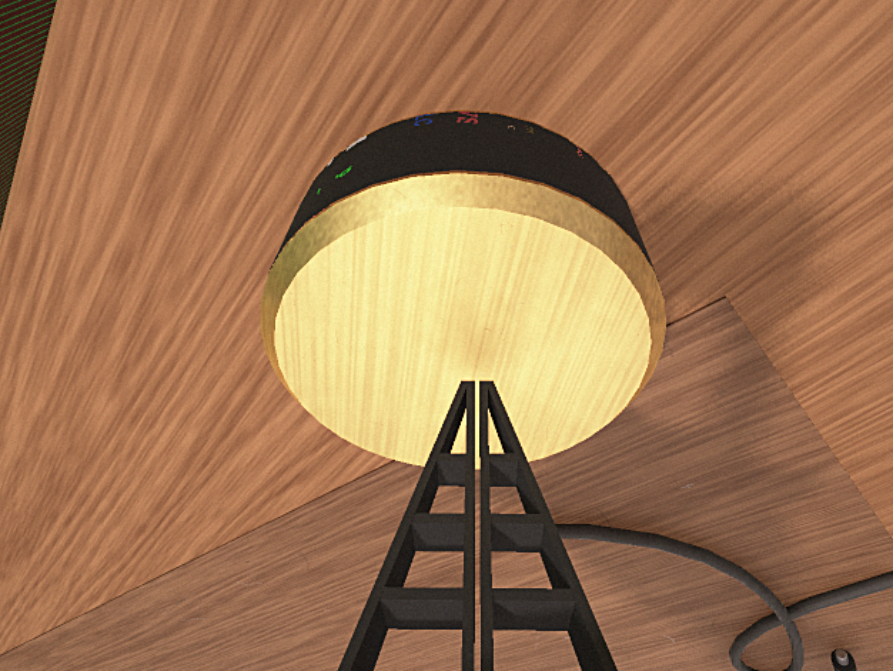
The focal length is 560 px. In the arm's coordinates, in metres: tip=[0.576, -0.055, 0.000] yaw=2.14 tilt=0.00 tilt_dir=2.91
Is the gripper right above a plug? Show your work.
Plug: at (842, 660)
Going straight down, the gripper lands at: (477, 374)
Error right in the image ~ 0.196 m
Error up in the image ~ -0.256 m
Image right, in the arm's axes = (cos(yaw), sin(yaw)) = (cos(2.14), sin(2.14)) = (-0.539, 0.842)
Image up, in the arm's axes = (-sin(yaw), cos(yaw)) = (-0.842, -0.539)
Move = error right * image right + error up * image up = 0.196 * (-0.539, 0.842) + (-0.256) * (-0.842, -0.539) = (0.110, 0.303) m
Target = tip + move = (0.576, -0.055) + (0.110, 0.303) = (0.686, 0.248) m
Distance to move = sqrt(0.110**2 + 0.303**2) = 0.322 m
Lined up (within 0.02 m)? 0.322 >= 0.02, so no
